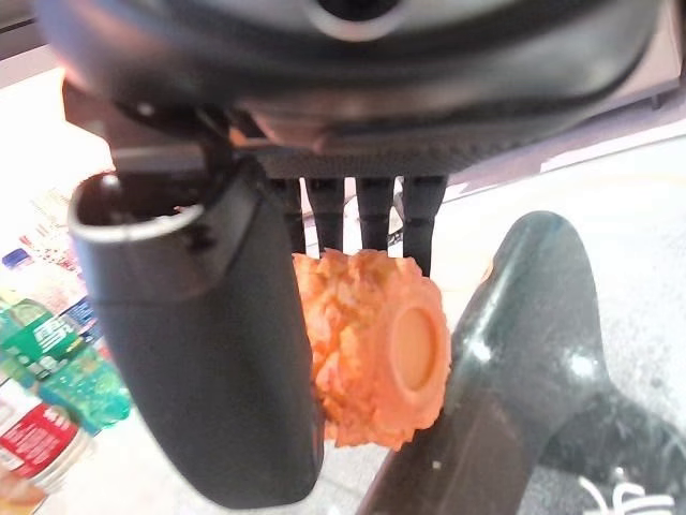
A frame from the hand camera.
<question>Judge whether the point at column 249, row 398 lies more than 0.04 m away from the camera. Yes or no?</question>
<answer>Yes.</answer>
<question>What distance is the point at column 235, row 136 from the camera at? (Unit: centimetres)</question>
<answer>5.3 cm or so.</answer>
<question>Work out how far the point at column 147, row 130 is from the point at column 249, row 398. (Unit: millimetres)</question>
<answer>Close to 45 mm.</answer>
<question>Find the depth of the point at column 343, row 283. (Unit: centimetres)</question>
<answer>Estimated at 9.8 cm.</answer>
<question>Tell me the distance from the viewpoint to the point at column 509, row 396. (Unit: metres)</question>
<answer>0.132 m or so.</answer>
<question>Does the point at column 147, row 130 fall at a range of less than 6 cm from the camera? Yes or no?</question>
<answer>Yes.</answer>
